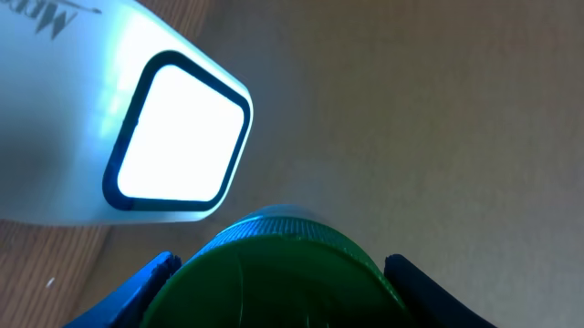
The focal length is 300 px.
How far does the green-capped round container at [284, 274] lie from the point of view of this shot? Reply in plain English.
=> The camera sees the green-capped round container at [284, 274] at a depth of 6.4 centimetres.
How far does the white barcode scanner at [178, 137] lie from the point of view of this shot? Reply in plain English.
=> The camera sees the white barcode scanner at [178, 137] at a depth of 14.3 centimetres.
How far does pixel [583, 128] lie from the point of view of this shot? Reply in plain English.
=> The camera sees pixel [583, 128] at a depth of 26.0 centimetres.
